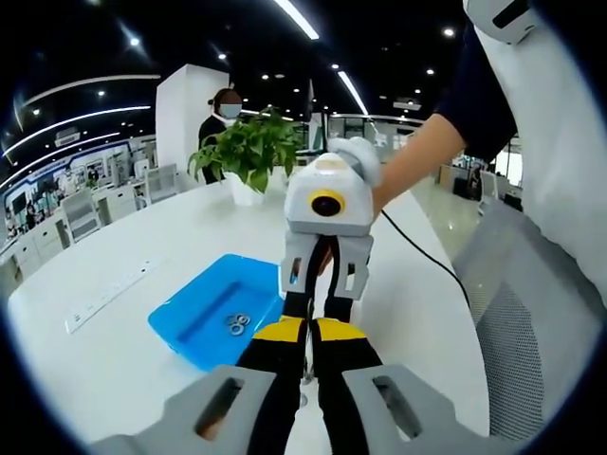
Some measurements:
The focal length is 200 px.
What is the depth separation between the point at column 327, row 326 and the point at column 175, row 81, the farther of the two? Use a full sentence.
The point at column 175, row 81 is more remote from the camera than the point at column 327, row 326 by 201.0 cm.
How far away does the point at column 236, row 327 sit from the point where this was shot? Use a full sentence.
The camera is separated from the point at column 236, row 327 by 21.9 cm.
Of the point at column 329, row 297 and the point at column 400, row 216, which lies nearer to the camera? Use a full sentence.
Between the point at column 329, row 297 and the point at column 400, row 216, the one more in the foreground is the point at column 329, row 297.
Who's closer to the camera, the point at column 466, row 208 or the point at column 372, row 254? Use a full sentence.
In the comparison between the point at column 466, row 208 and the point at column 372, row 254, the closer to the camera is the point at column 372, row 254.
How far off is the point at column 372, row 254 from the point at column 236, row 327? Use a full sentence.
The vector from the point at column 236, row 327 to the point at column 372, row 254 has a length of 28.5 cm.
